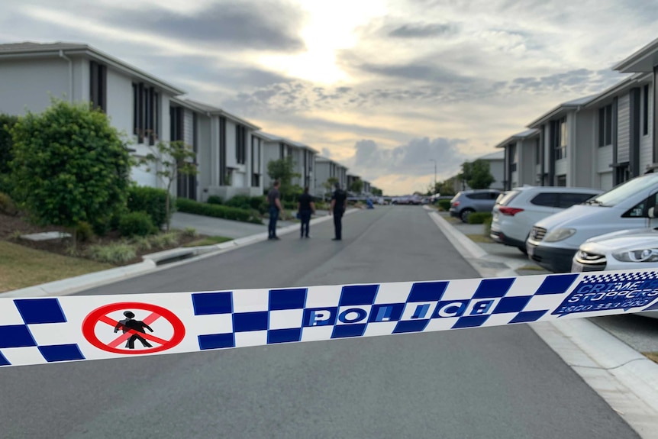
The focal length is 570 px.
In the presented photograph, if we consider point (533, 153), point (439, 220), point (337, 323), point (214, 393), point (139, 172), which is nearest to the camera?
point (337, 323)

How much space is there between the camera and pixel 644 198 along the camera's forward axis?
9008 mm

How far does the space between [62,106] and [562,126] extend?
1086 inches

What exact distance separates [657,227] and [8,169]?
1757cm

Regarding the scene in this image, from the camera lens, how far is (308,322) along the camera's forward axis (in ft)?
11.3

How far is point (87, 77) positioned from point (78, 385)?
62.6ft

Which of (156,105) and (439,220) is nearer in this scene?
(156,105)

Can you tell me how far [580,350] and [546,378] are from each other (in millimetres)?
1140

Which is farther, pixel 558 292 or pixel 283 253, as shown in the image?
pixel 283 253

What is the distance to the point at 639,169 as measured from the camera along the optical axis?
22.5 metres

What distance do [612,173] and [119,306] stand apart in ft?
91.8

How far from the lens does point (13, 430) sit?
152 inches

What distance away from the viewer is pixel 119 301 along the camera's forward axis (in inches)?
124

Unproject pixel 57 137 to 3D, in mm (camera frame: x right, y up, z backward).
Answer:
(-5950, 1808, -12500)

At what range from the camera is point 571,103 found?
95.5 feet

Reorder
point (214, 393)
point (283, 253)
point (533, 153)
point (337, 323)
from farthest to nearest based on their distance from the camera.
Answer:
point (533, 153), point (283, 253), point (214, 393), point (337, 323)

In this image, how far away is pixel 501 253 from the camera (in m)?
15.2

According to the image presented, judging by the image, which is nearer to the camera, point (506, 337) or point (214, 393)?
point (214, 393)

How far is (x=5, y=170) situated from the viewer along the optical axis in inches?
696

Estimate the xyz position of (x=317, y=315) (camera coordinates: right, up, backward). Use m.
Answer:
(-0.07, -0.58, -3.44)

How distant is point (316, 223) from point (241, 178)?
1307 cm

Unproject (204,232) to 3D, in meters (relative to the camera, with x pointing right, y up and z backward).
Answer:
(-4.50, -0.47, -20.69)

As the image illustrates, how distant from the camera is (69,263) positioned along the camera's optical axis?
1179 cm
